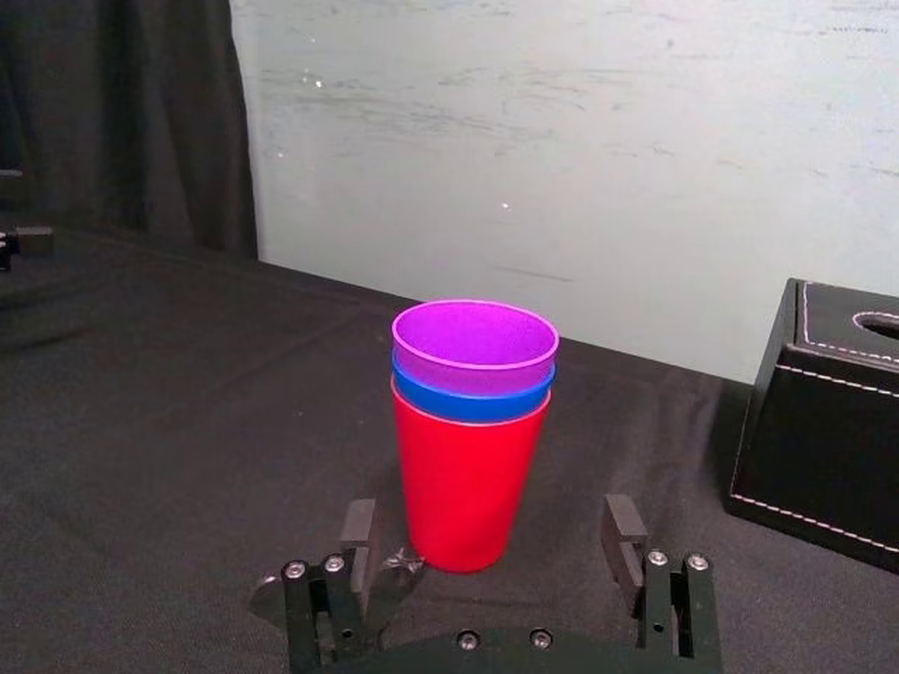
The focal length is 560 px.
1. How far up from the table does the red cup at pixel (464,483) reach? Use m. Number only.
0.079
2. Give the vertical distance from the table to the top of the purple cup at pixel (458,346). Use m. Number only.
0.105
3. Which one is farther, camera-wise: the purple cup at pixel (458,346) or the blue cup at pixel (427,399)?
purple cup
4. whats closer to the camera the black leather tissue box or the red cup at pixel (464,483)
red cup
